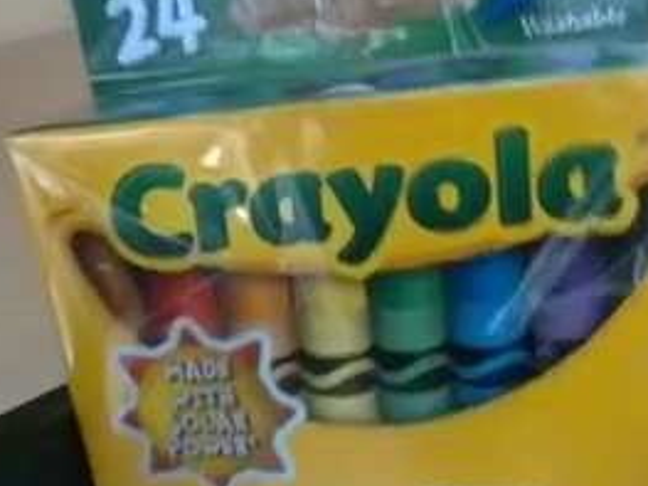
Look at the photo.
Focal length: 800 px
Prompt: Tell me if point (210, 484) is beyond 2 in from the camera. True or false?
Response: true

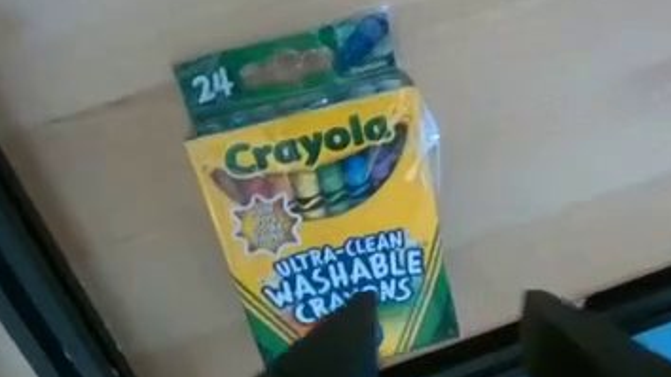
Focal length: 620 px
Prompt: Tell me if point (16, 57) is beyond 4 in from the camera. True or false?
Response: true

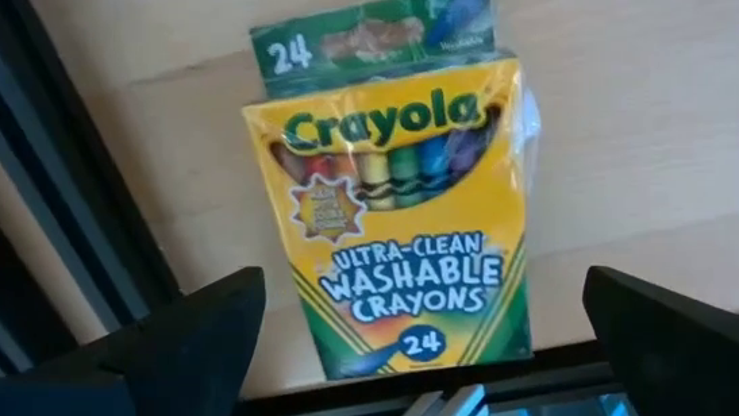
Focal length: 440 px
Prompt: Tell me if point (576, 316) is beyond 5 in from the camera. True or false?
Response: true

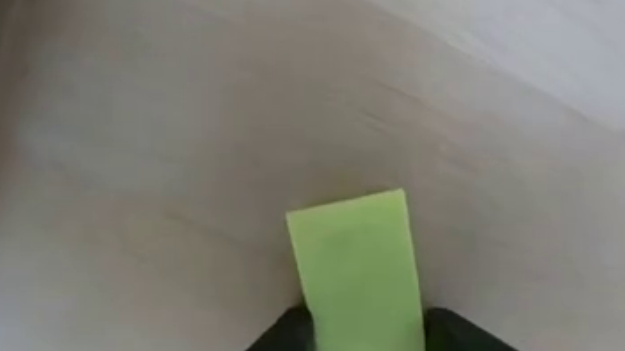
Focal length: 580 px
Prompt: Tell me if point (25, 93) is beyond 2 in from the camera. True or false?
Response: true

